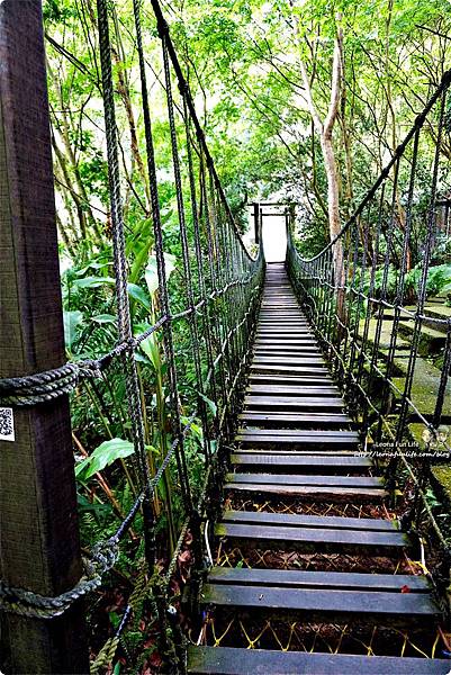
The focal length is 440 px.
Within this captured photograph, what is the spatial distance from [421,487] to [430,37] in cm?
569

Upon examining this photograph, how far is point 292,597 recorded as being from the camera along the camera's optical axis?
129 cm

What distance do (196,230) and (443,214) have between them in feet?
21.0

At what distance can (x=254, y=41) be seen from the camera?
15.9 feet

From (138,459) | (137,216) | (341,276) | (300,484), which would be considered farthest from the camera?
(341,276)

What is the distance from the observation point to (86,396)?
2090 mm

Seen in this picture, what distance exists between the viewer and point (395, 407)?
246 cm

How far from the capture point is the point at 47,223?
17.8 inches

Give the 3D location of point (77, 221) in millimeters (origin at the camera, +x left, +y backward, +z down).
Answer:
(1527, -4504, -1198)

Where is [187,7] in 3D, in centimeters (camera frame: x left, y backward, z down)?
(37, -421, -317)

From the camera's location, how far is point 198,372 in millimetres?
1330

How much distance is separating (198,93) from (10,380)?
5.68 metres

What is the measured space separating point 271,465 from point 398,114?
656 centimetres

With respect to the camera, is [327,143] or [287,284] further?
[287,284]

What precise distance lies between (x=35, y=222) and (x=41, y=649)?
1.42 feet

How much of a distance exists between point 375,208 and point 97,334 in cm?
701

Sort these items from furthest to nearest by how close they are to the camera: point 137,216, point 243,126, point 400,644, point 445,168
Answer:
point 243,126 > point 445,168 > point 137,216 > point 400,644

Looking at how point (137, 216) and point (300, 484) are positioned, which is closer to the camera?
point (300, 484)

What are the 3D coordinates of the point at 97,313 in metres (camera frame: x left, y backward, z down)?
(0.53, -1.82, -0.10)

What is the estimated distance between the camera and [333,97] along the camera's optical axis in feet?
14.6

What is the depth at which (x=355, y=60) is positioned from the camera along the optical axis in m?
5.29

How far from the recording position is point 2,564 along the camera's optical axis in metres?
0.46

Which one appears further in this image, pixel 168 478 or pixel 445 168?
pixel 445 168
